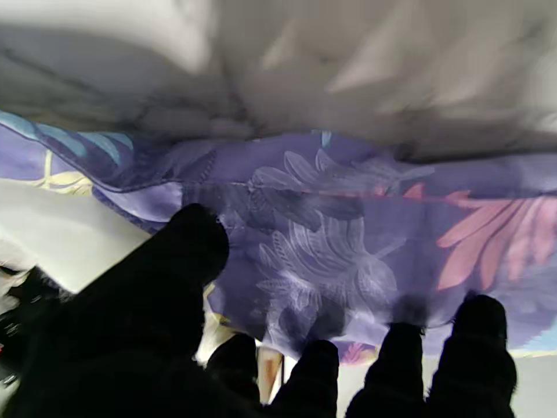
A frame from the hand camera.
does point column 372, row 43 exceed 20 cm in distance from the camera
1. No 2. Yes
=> 1. No
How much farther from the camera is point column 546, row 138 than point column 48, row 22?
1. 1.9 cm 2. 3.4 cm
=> 2. 3.4 cm
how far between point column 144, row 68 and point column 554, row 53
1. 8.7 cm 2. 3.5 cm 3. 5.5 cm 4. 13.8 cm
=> 4. 13.8 cm
